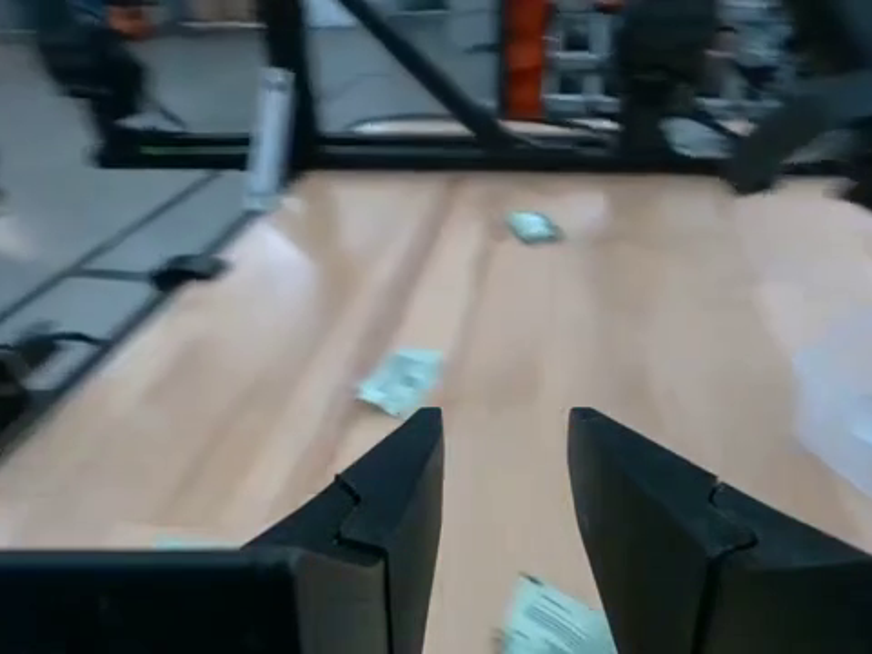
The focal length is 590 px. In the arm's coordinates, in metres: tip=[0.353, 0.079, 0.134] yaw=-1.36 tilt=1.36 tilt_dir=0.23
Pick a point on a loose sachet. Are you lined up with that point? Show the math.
Loose sachet: pixel (553, 624)
Going straight down, the gripper lands: below the picture
Error right in the picture ≈ 0.019 m
Error up in the picture ≈ 0.045 m
Picture right, in the arm's axes = (cos(yaw), sin(yaw)) = (cos(-1.36), sin(-1.36)) = (0.209, -0.978)
Picture up, in the arm's axes = (-sin(yaw), cos(yaw)) = (0.978, 0.209)
Move = error right × picture right + error up × picture up = 0.019 × (0.209, -0.978) + 0.045 × (0.978, 0.209) = (0.048, -0.009) m
Goal = tip + move = (0.353, 0.079) + (0.048, -0.009) = (0.401, 0.070) m
Distance to move = √(0.048² + (-0.009)²) = 0.049 m
Lined up (within 0.02 m)? 0.049 ≥ 0.02, so no
